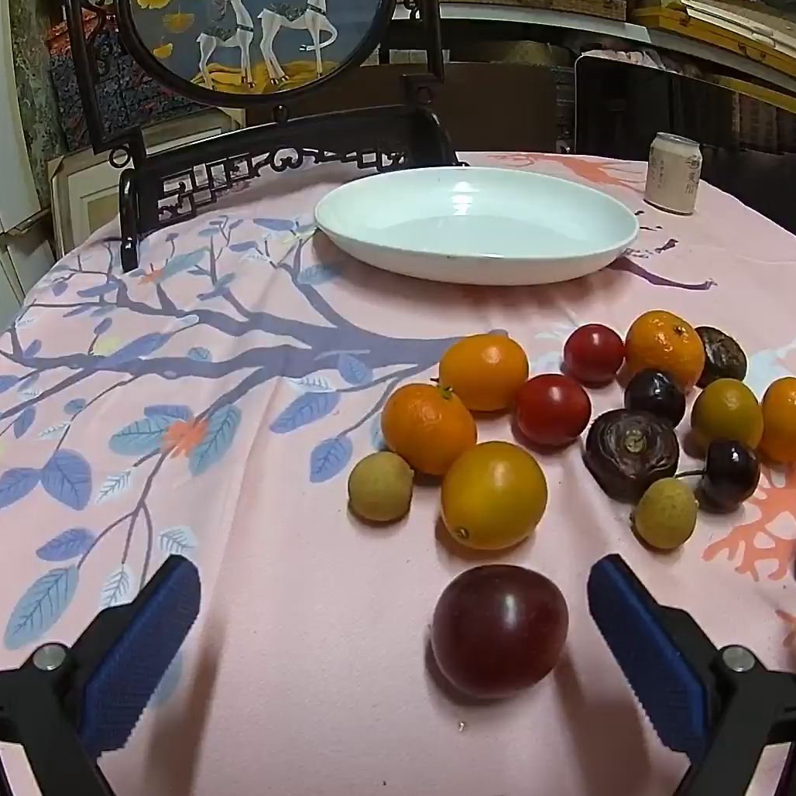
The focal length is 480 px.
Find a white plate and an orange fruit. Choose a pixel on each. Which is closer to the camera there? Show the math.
White plate: at (453, 225), depth ≈ 38.0 cm
Orange fruit: at (427, 424), depth ≈ 17.3 cm
Depths: 17.3 < 38.0
Answer: orange fruit
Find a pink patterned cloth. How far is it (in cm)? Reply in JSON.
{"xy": [195, 403], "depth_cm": 23.2}
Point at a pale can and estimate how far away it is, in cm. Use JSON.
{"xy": [672, 180], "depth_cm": 41.8}
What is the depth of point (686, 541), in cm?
15.6
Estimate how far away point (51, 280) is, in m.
0.383
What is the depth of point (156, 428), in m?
0.220
